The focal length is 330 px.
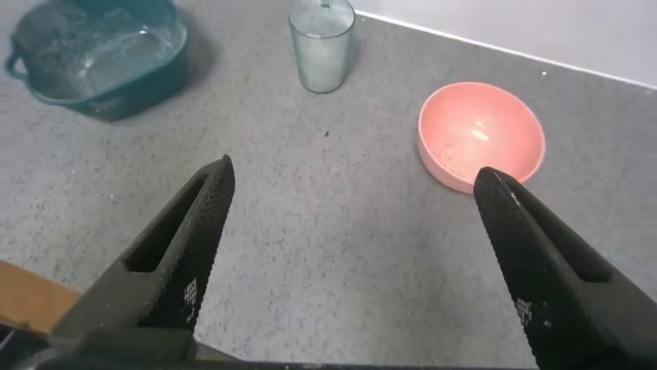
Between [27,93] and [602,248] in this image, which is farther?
[27,93]

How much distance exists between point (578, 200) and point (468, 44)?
0.979ft

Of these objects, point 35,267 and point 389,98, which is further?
point 389,98

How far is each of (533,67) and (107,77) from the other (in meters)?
0.671

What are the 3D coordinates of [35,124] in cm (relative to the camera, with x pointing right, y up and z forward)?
(-42.2, 9.2, 47.8)

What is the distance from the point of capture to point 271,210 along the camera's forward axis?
425 millimetres

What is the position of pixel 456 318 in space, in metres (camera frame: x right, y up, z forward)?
(0.146, -0.145, 0.372)

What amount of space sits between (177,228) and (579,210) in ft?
1.649

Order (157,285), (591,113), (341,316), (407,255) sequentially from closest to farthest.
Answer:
(157,285) → (341,316) → (407,255) → (591,113)

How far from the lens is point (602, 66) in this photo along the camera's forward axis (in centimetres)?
51.8

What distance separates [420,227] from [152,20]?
516 millimetres

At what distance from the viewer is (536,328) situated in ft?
0.276

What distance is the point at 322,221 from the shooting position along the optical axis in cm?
41.9

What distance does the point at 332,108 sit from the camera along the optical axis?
1.622 ft

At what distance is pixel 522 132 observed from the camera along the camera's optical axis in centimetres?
41.4

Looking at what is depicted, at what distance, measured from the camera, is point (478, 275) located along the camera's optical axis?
0.392 metres

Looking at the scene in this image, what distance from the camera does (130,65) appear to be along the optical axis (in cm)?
51.8

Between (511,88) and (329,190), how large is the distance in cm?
33.5

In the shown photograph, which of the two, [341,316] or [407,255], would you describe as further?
[407,255]

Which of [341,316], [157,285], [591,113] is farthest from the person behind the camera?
[591,113]

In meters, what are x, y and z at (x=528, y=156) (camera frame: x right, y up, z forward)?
(0.241, 0.038, 0.395)

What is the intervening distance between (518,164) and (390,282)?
210 mm

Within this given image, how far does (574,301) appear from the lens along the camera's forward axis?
0.072 m
